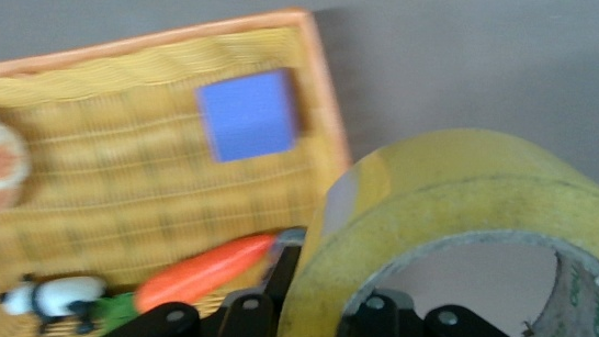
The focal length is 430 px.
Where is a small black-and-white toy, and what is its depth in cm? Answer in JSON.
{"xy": [56, 299], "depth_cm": 39.7}
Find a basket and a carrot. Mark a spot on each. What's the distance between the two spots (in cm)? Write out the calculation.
Basket: at (126, 197), depth ≈ 40.6 cm
Carrot: at (190, 279), depth ≈ 39.3 cm
Offset in the image plane ≈ 10.0 cm
Depth offset = 40.6 - 39.3 = 1.3 cm
Total distance = √(offset in the image plane² + depth offset²) = √(10.0² + 1.3²) = 10.1 cm
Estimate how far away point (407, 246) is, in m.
0.102
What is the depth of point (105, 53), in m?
0.327
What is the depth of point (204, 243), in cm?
41.5
